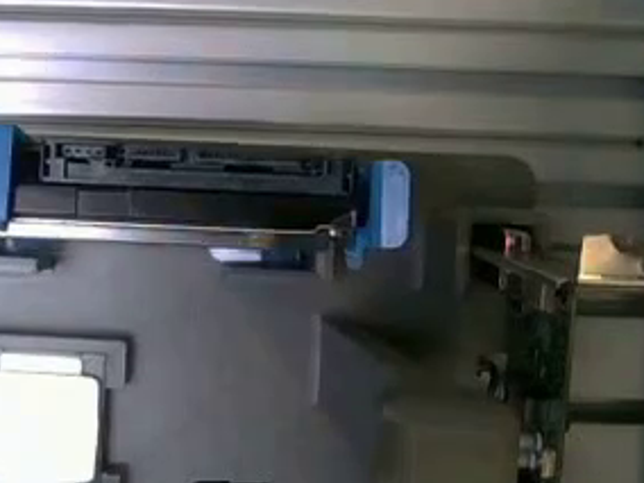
what depth is the spot at [116, 164] at
A rough figure will do. Spell it out.

One hundred sixty-seven millimetres.

Relative to the camera, is the spot at [198, 107] nearer than the spot at [624, 275]?

No.

What is the distance between the camera and the spot at [291, 23]? A rough figure will do. Spell it out.

Three hundred twenty-nine millimetres.

